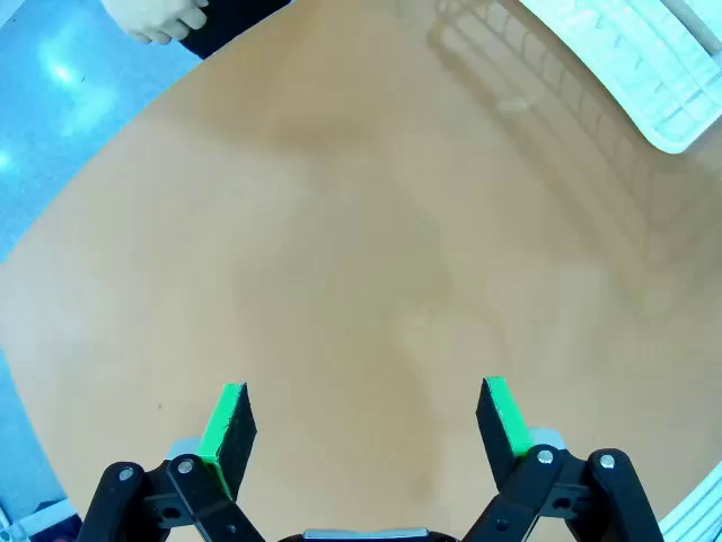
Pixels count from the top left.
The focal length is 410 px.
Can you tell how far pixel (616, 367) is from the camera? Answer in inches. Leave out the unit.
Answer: 10.4
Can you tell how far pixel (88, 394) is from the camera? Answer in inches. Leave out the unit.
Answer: 12.5
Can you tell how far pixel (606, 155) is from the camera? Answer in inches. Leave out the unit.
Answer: 11.1
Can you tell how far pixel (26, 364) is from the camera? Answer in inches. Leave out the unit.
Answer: 13.0
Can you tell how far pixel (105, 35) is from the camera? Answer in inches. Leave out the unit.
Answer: 51.0
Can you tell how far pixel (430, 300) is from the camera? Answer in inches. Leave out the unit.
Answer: 11.4
